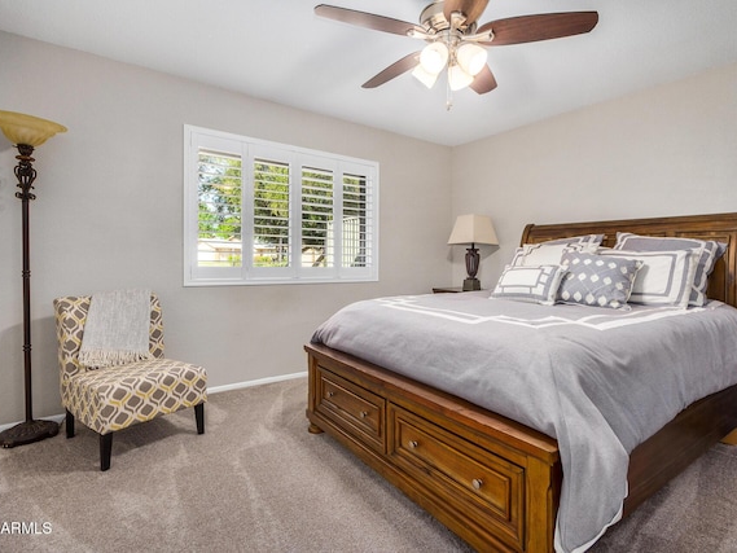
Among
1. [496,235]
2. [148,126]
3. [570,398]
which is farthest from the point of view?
[496,235]

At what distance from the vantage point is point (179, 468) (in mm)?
2113

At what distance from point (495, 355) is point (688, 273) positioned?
5.83 ft

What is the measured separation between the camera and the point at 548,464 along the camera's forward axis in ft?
3.96

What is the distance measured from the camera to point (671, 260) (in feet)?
8.18

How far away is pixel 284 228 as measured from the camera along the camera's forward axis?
11.8 ft

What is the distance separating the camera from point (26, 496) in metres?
1.85

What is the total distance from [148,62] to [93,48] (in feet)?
1.05

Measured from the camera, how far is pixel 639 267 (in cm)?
254

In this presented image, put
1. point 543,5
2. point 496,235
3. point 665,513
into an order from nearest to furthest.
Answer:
point 665,513 < point 543,5 < point 496,235

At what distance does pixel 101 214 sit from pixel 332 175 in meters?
1.93

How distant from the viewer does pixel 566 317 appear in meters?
1.95

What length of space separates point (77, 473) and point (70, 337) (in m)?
0.79

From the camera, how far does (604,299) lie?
2388mm

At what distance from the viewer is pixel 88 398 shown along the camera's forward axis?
2.14m

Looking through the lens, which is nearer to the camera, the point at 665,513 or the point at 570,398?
the point at 570,398

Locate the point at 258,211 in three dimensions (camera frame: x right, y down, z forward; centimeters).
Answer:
(-94, -56, 346)

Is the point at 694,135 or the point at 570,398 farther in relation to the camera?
the point at 694,135

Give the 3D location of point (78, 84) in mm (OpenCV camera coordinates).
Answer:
(-1969, -1303, 2751)

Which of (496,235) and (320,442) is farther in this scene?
(496,235)

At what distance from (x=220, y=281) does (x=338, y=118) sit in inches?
76.1

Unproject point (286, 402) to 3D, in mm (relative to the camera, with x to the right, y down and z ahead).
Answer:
(-629, 973, 3110)

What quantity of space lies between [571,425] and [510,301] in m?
1.55
